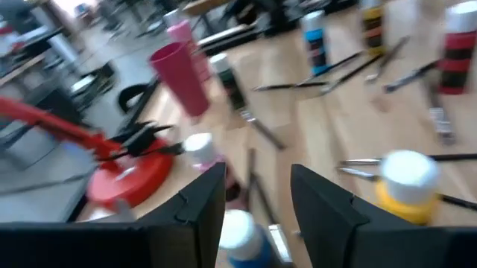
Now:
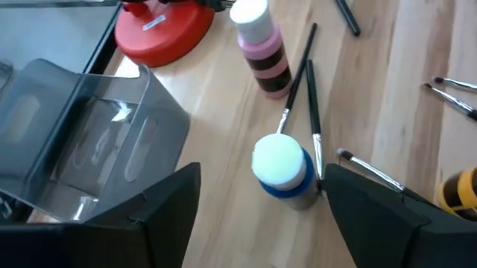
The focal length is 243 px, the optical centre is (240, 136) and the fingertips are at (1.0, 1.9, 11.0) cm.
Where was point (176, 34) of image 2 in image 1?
[145, 177]
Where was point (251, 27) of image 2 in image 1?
[202, 151]
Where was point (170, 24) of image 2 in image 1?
[139, 171]
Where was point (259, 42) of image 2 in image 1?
[210, 161]
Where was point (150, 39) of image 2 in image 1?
[123, 186]
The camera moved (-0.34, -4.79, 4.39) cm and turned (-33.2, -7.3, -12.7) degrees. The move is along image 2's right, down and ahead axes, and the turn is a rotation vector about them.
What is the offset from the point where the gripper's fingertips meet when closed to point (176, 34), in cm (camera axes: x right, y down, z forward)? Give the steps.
Same point in image 1: (145, 177)
Lens distortion: small, but the parallax is too slight for a reliable depth
Depth ≈ 29.3 cm
Right of the camera = (x − centre x) × depth ÷ focal length = (176 − 240) × 29.3 ÷ 243 = -7.7 cm
Down from the camera = (y − centre y) × depth ÷ focal length = (34 − 136) × 29.3 ÷ 243 = -12.3 cm
From the fingertips = (right, down, depth) − fingertips = (-7.7, -12.3, 29.3) − (1.0, 1.9, 11.0) = (-8.7, -14.2, 18.3) cm
Between the fingers? no
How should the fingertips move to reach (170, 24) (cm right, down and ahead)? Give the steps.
Same point in image 1: (139, 171)
Lens distortion: small, but the parallax is too slight for a reliable depth
Depth ≈ 30.1 cm
Right of the camera = (x − centre x) × depth ÷ focal length = (170 − 240) × 30.1 ÷ 243 = -8.7 cm
Down from the camera = (y − centre y) × depth ÷ focal length = (24 − 136) × 30.1 ÷ 243 = -13.9 cm
From the fingertips = (right, down, depth) − fingertips = (-8.7, -13.9, 30.1) − (1.0, 1.9, 11.0) = (-9.7, -15.8, 19.1) cm
Between the fingers? no
